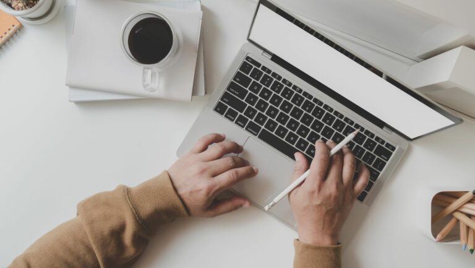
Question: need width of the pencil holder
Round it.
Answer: approx. 9 cm

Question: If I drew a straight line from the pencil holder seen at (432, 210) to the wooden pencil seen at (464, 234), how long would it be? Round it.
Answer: approx. 7 cm

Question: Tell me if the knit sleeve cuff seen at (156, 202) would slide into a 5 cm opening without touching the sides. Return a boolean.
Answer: false

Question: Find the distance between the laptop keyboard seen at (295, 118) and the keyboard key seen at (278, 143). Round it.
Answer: approx. 5 cm

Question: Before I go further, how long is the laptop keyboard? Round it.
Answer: approx. 27 cm

